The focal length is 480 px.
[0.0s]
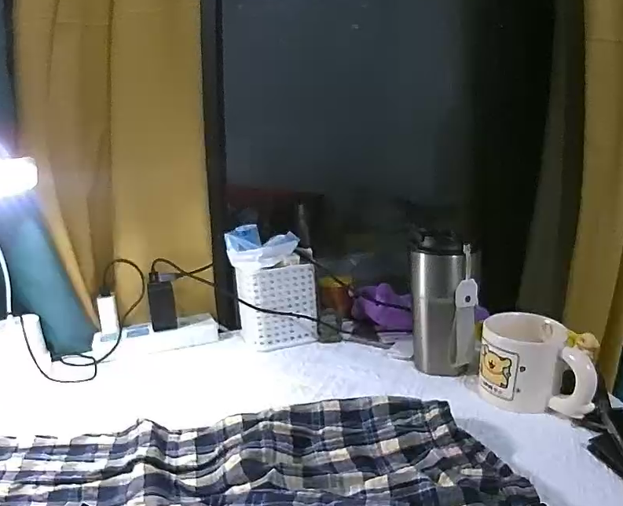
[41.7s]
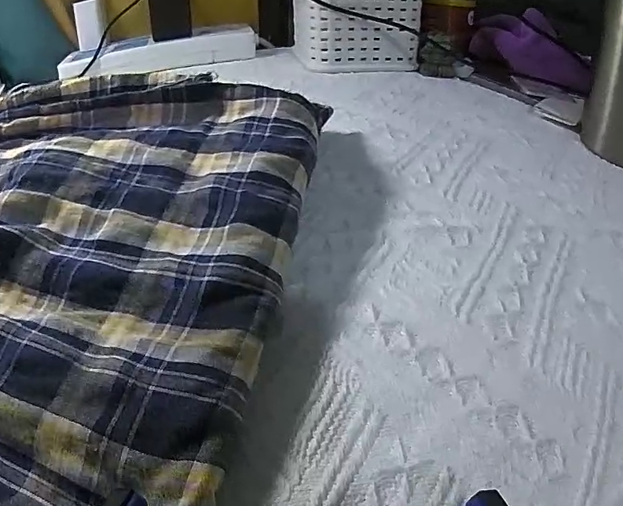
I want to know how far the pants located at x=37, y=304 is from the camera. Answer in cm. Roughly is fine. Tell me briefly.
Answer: About 15 centimetres.
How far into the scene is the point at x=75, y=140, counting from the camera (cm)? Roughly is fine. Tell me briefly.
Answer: Roughly 21 centimetres from the viewpoint.
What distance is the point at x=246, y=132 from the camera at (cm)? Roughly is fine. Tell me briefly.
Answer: 22 centimetres, roughly.
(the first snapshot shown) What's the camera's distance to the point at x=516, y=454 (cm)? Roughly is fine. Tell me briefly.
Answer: Estimated at 39 centimetres.
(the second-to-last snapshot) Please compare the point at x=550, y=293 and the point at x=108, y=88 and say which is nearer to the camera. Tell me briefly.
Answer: The point at x=108, y=88, by the look of it.
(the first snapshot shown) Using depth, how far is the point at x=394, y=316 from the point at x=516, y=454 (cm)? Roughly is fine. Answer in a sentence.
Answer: The distance is about 29 centimetres.
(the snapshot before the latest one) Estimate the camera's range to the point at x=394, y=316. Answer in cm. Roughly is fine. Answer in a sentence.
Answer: I'd estimate 66 centimetres.
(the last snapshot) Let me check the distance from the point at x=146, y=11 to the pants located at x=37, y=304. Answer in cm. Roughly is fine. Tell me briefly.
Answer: Roughly 40 centimetres.
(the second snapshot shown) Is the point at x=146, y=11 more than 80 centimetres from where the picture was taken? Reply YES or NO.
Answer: NO
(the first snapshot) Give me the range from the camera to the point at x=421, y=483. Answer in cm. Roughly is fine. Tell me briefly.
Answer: Roughly 29 centimetres.
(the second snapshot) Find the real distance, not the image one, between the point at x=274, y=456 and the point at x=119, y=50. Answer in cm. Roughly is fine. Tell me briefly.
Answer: Around 43 centimetres.
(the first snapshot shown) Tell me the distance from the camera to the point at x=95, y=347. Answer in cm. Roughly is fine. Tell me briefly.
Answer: Somewhere near 64 centimetres.
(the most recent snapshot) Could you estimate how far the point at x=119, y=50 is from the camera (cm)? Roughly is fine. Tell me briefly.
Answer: Close to 42 centimetres.
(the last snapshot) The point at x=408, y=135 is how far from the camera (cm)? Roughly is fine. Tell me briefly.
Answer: Approximately 30 centimetres.
